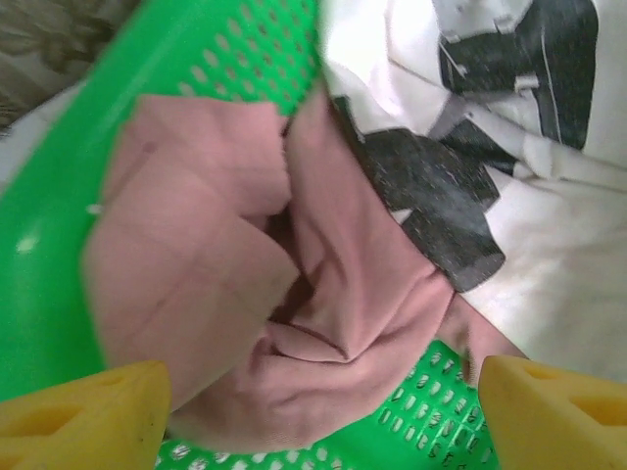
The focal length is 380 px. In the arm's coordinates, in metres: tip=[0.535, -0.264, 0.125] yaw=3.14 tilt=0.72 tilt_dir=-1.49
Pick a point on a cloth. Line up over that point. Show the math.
Cloth: at (286, 318)
Spot straight below the gripper: (335, 359)
Error right in the image ≈ -0.023 m
Error up in the image ≈ 0.018 m
Image right, in the arm's axes = (cos(yaw), sin(yaw)) = (cos(3.14), sin(3.14)) = (-1.000, 0.002)
Image up, in the arm's axes = (-sin(yaw), cos(yaw)) = (-0.002, -1.000)
Move = error right × image right + error up × image up = -0.023 × (-1.000, 0.002) + 0.018 × (-0.002, -1.000) = (0.023, -0.018) m
Target = tip + move = (0.535, -0.264) + (0.023, -0.018) = (0.558, -0.282) m
Length of the move = √(0.023² + (-0.018)²) = 0.029 m
Lined up to begin with (within 0.02 m)? 0.029 ≥ 0.02, so no
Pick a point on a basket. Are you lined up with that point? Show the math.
Basket: at (233, 49)
Spot straight below the gripper: (335, 359)
Error right in the image ≈ -0.033 m
Error up in the image ≈ 0.114 m
Image right, in the arm's axes = (cos(yaw), sin(yaw)) = (cos(3.14), sin(3.14)) = (-1.000, 0.002)
Image up, in the arm's axes = (-sin(yaw), cos(yaw)) = (-0.002, -1.000)
Move = error right × image right + error up × image up = -0.033 × (-1.000, 0.002) + 0.114 × (-0.002, -1.000) = (0.033, -0.114) m
Target = tip + move = (0.535, -0.264) + (0.033, -0.114) = (0.568, -0.378) m
Length of the move = √(0.033² + (-0.114)²) = 0.119 m
Lined up (within 0.02 m)? 0.119 ≥ 0.02, so no
